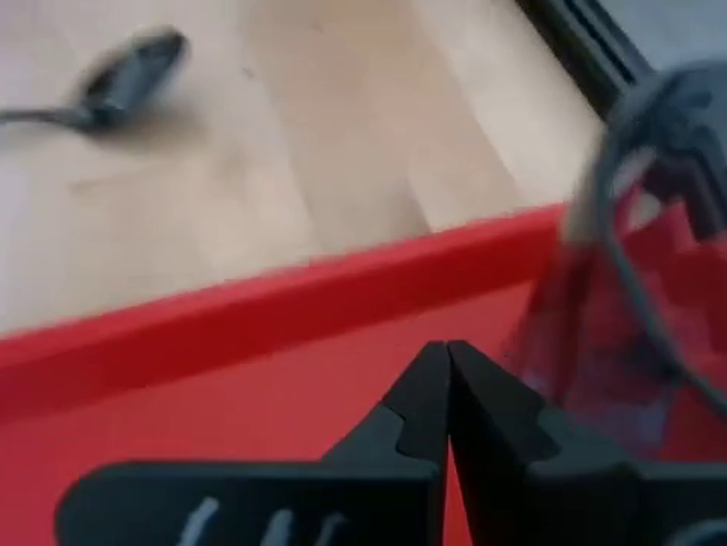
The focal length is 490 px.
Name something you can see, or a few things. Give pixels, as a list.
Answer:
- cup [697, 304]

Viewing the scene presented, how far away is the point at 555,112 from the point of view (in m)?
0.248

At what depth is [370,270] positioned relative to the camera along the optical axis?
0.175m

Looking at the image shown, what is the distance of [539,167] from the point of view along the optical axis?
0.230 meters

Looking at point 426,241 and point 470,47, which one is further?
point 470,47

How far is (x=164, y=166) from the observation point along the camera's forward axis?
22.0 cm

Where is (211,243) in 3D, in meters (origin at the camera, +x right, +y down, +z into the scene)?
(-0.061, -0.012, 0.202)

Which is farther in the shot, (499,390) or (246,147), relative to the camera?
(246,147)

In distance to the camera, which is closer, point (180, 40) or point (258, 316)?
point (258, 316)

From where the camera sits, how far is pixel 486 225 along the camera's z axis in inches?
7.33

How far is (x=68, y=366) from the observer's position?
160mm

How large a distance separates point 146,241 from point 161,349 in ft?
0.180

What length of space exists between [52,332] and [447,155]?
172mm

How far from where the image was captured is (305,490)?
1.38 inches

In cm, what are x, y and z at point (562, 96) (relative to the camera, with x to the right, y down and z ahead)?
(10.6, -9.4, 25.3)

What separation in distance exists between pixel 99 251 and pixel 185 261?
34 mm

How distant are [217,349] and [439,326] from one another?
82 mm

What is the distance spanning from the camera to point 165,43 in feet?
0.710
